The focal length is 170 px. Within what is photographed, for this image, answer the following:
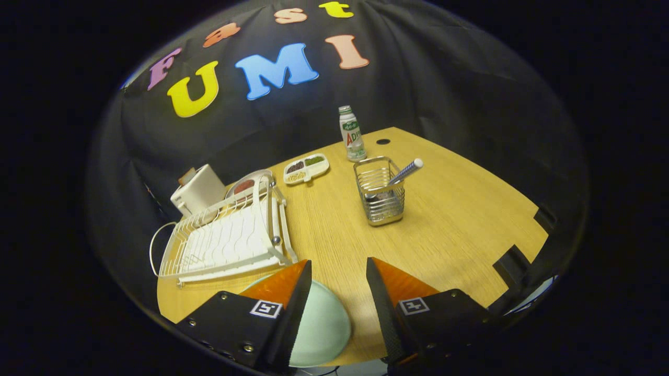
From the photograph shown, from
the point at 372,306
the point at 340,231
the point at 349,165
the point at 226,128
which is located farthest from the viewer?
the point at 226,128

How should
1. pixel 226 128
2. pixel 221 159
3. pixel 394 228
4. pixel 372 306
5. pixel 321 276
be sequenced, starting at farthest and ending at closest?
pixel 221 159 → pixel 226 128 → pixel 394 228 → pixel 321 276 → pixel 372 306

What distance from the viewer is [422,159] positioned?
1.495 feet

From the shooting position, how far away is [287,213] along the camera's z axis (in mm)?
414

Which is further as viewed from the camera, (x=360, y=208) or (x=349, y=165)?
(x=349, y=165)

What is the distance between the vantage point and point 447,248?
0.21 meters

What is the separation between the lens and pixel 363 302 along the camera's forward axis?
0.607 feet

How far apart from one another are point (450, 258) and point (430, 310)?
7.53 inches

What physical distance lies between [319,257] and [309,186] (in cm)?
27.6

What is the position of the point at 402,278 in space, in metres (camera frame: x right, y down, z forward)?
(0.043, 0.066, 0.099)

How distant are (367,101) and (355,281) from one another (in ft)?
2.98

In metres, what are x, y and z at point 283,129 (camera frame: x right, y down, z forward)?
(-0.272, -0.360, 0.740)

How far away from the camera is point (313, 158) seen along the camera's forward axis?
63.0cm

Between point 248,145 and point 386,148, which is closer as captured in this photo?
point 386,148

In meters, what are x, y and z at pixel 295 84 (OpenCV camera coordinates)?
(-0.208, -0.598, 0.631)

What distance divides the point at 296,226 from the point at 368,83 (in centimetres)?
86.8

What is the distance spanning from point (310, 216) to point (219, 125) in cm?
71.9

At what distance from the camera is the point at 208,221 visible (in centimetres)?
44.9

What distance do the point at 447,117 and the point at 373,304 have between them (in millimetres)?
966

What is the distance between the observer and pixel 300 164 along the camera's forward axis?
61.6cm

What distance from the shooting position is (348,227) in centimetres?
31.7

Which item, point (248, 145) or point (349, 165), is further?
point (248, 145)

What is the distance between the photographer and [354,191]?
41.3 centimetres
